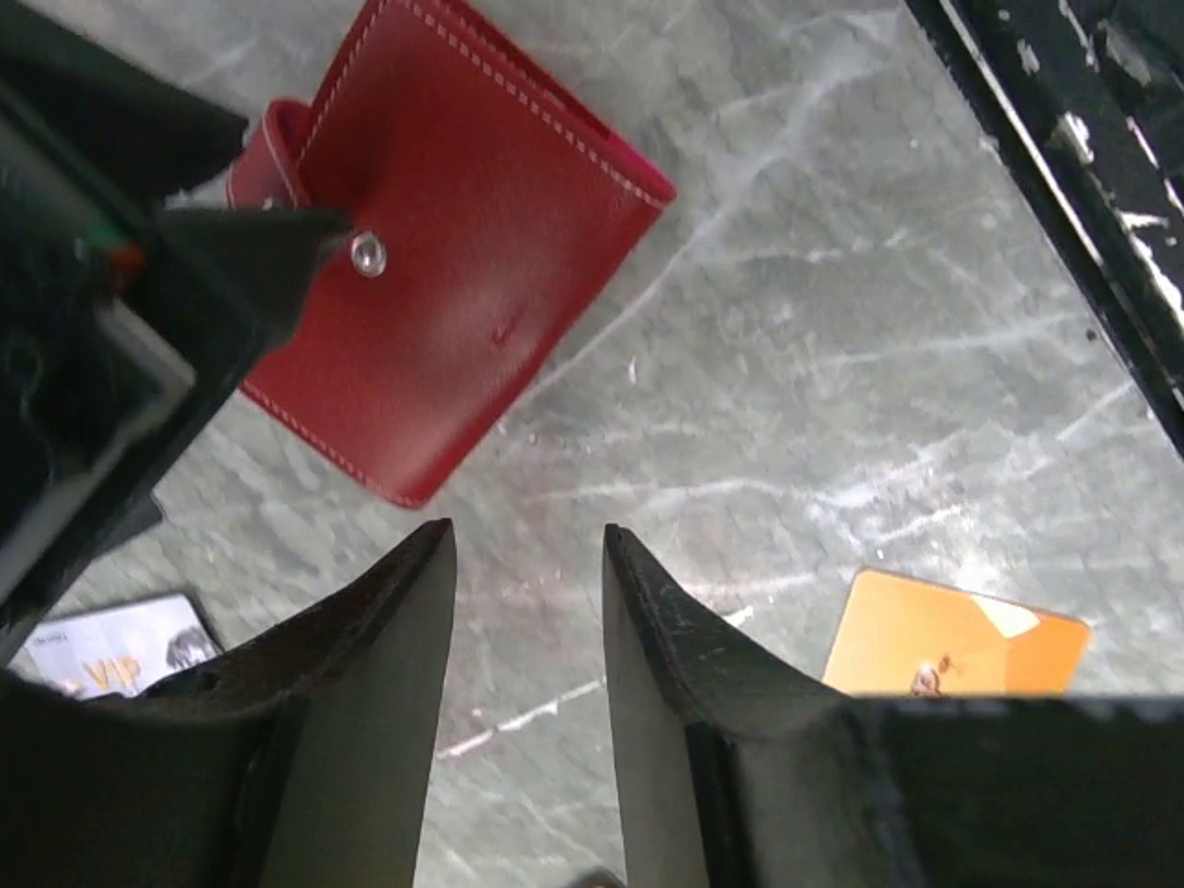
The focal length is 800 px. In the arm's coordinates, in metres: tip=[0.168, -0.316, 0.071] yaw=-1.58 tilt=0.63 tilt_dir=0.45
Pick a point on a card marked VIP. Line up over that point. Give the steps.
Card marked VIP: pixel (119, 646)
Going straight down, the gripper lands at: (611, 443)
Offset right in the picture ≈ -0.175 m
Offset up in the picture ≈ -0.095 m
Picture right, in the arm's axes = (cos(yaw), sin(yaw)) = (cos(-1.58), sin(-1.58)) = (-0.009, -1.000)
Picture up, in the arm's axes = (-sin(yaw), cos(yaw)) = (1.000, -0.009)
Move = offset right * picture right + offset up * picture up = -0.175 * (-0.009, -1.000) + (-0.095) * (1.000, -0.009) = (-0.093, 0.176) m
Goal = tip + move = (0.168, -0.316) + (-0.093, 0.176) = (0.075, -0.140) m
Length of the move = sqrt((-0.093)^2 + 0.176^2) = 0.199 m
Already lined up (within 0.02 m)? 0.199 >= 0.02, so no
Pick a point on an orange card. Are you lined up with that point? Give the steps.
Orange card: pixel (959, 646)
Going straight down, the gripper lands at: (611, 443)
Offset right in the picture ≈ 0.088 m
Offset up in the picture ≈ -0.044 m
Picture right, in the arm's axes = (cos(yaw), sin(yaw)) = (cos(-1.58), sin(-1.58)) = (-0.009, -1.000)
Picture up, in the arm's axes = (-sin(yaw), cos(yaw)) = (1.000, -0.009)
Move = offset right * picture right + offset up * picture up = 0.088 * (-0.009, -1.000) + (-0.044) * (1.000, -0.009) = (-0.045, -0.088) m
Goal = tip + move = (0.168, -0.316) + (-0.045, -0.088) = (0.123, -0.404) m
Length of the move = sqrt((-0.045)^2 + (-0.088)^2) = 0.099 m
Lined up (within 0.02 m)? 0.099 >= 0.02, so no
